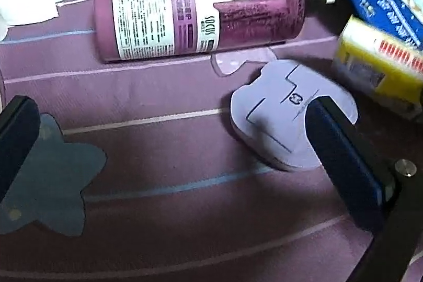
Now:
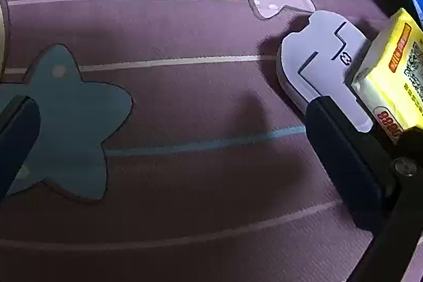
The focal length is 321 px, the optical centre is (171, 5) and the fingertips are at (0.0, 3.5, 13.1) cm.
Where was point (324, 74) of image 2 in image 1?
[274, 116]
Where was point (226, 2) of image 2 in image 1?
[190, 65]
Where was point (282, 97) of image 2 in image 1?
[239, 142]
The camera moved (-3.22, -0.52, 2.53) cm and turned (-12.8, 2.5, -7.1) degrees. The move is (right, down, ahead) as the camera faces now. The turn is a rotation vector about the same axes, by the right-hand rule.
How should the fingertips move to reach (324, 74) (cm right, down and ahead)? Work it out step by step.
Match in image 1: (274, 116)
Lens distortion: too large to triangulate
Estimated depth ≈ 13.9 cm
Right of the camera ≈ 7.4 cm
Down from the camera ≈ 3.3 cm
Offset = (right, down, depth) − fingertips = (7.4, 3.3, 13.9) − (0.0, 3.5, 13.1) = (7.4, -0.2, 0.8) cm
Between the fingers? no
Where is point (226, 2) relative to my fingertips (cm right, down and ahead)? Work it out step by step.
Match in image 1: (190, 65)
Lens distortion: small
Corrected for the turn = (190, 65) rotated by (12.8, -2.5, 7.1) degrees = (173, -6)
Shift in x = 173 − 226 = -53 px
Pixels from centre = 173 − 171 = 2 px
Depth = (focal length × move right − pixels from centre × move ahead) / shift = (321 × (-3.22) − 2 × 2.53) / (-53) = (-1033.62 − 5.06) / (-53) = -1038.68 / (-53) = 19.6 cm
Right of the camera = (x − centre x) × depth / focal length = (226 − 171) × 19.6 / 321 = 3.4 cm
Down from the camera = (y − centre y) × depth / focal length = (2 − 5) × 19.6 / 321 = -0.2 cm
Offset = (right, down, depth) − fingertips = (3.4, -0.2, 19.6) − (0.0, 3.5, 13.1) = (3.4, -3.7, 6.5) cm
Between the fingers? no
